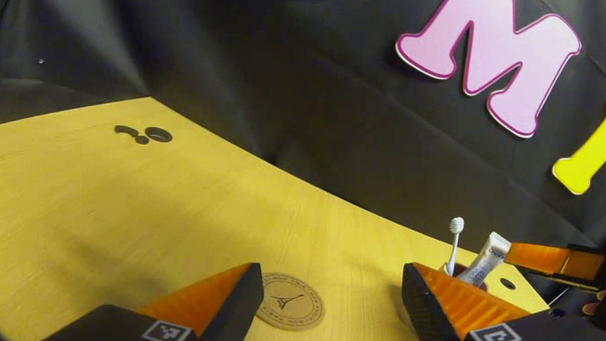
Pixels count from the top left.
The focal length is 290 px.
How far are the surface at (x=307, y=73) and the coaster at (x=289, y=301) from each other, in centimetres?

It comes to 40.5 cm.

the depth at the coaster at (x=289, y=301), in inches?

Somewhere near 11.0 in.

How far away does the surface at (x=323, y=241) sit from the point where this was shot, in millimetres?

It's 424 mm away.

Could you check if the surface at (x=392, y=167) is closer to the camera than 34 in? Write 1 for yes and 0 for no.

1

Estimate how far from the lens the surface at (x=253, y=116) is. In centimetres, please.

54.3 cm, roughly.

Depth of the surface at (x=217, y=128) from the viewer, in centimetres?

About 57.6 cm.

